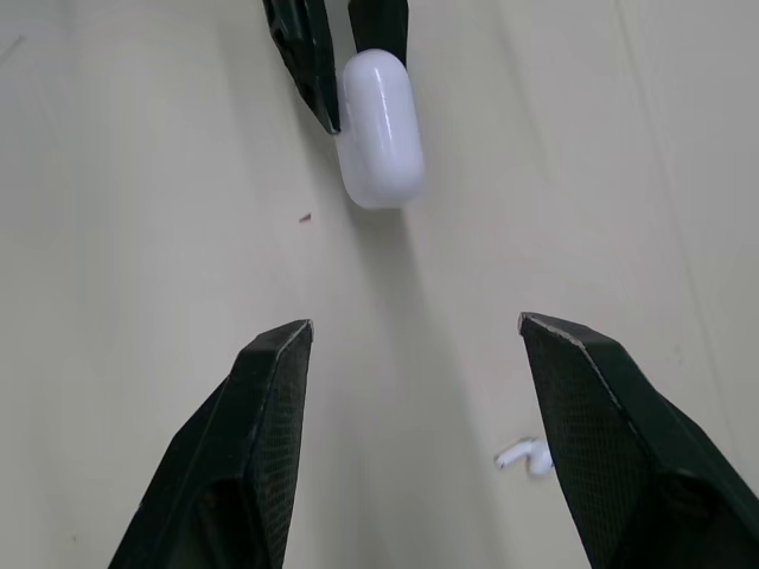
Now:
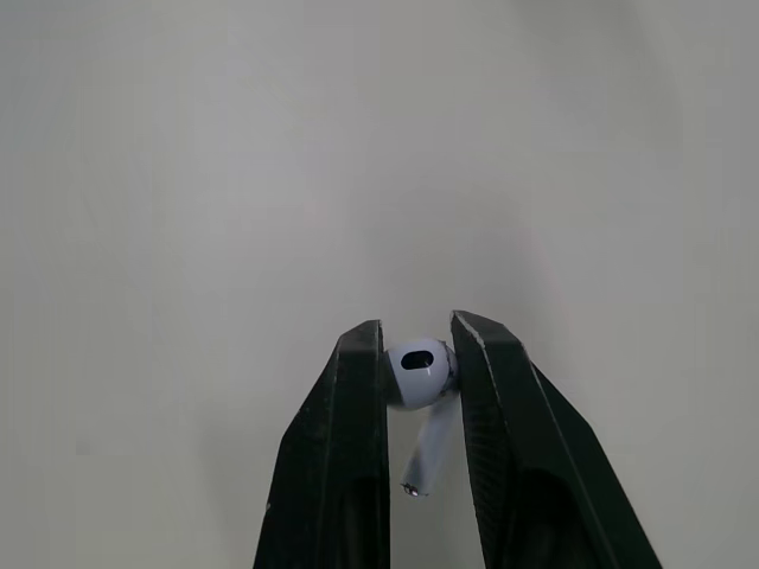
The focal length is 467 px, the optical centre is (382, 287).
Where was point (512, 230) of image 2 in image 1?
[414, 425]
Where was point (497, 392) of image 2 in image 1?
on the gripper
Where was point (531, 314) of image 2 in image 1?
[424, 479]
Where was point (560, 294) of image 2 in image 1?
[441, 465]
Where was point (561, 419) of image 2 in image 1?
on the gripper
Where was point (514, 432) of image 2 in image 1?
on the gripper
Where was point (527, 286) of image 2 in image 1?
[421, 461]
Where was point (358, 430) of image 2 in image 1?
on the gripper
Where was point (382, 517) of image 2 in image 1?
on the gripper
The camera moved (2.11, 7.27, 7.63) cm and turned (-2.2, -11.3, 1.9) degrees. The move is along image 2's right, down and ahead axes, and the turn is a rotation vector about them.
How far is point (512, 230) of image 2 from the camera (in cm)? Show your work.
Match in image 1: (414, 425)
Lens distortion: small
Corrected for the turn = (414, 425) rotated by (2.2, 11.3, -1.9) degrees = (513, 407)
Parallax in y = 407 - 230 = 177 px
Pixels from centre = 407 - 287 = 120 px
Depth = (focal length * move down - pixels from centre * move ahead) / parallax = (467 * 7.27 - 120 * 7.63) / 177 = (3395.09 - 915.6) / 177 = 2479.49 / 177 = 14.0 cm
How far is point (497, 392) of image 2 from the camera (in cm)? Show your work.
Match in image 1: it moves with the camera, so can't triangulate
Estimated depth ≈ 6.9 cm
